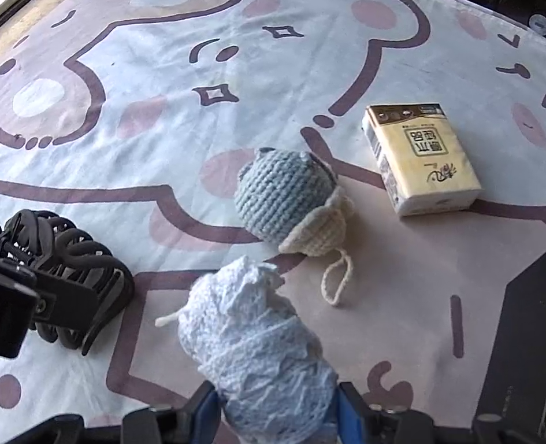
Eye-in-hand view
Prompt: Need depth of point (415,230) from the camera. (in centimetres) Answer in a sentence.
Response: The distance from the camera to point (415,230) is 25.2 centimetres.

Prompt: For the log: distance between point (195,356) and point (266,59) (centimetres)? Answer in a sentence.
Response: The real-world distance between point (195,356) and point (266,59) is approximately 26.9 centimetres.

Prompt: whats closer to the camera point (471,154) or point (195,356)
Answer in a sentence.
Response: Point (471,154) and point (195,356) differ in depth, and the closer of them is point (195,356).

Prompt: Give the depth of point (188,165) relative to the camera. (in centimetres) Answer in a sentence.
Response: Point (188,165) sits 27.8 centimetres from the camera.

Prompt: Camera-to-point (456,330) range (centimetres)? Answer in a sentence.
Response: Point (456,330) has a depth from the camera of 21.9 centimetres.

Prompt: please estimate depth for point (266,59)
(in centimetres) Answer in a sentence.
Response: Point (266,59) sits 33.6 centimetres from the camera.

